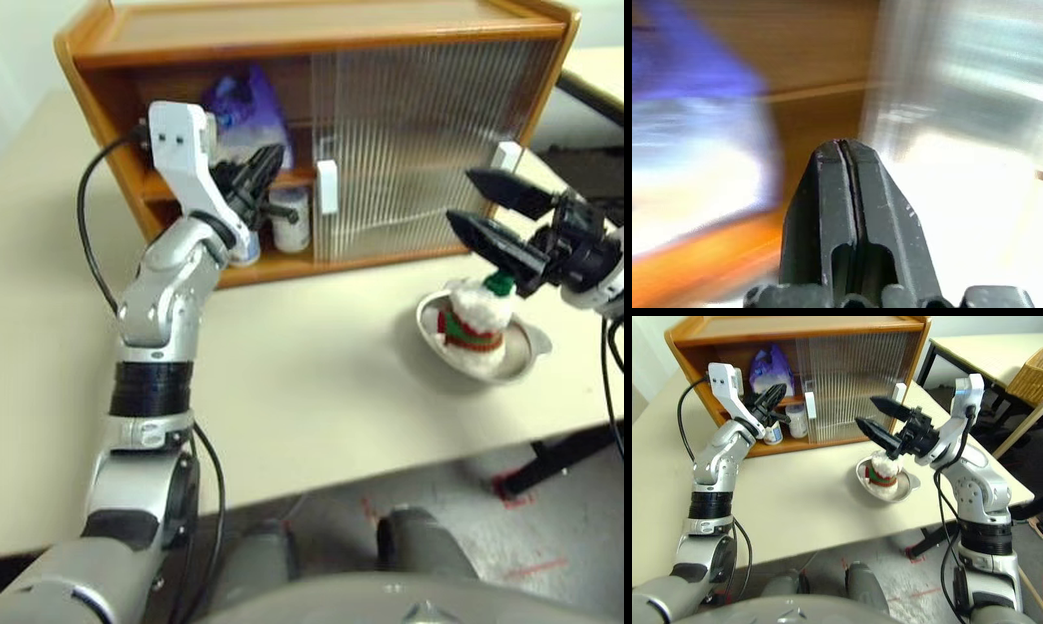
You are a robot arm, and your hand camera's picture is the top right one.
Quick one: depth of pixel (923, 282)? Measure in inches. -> About 2.7 in
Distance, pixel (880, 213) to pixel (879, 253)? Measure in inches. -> About 0.3 in
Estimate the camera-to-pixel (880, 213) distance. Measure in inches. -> About 3.0 in
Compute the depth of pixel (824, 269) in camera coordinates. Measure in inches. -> About 2.6 in
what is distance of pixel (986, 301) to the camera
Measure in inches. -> About 2.5 in
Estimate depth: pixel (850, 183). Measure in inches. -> About 3.2 in
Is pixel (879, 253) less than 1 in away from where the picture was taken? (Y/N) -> N
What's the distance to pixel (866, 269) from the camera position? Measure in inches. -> About 2.8 in
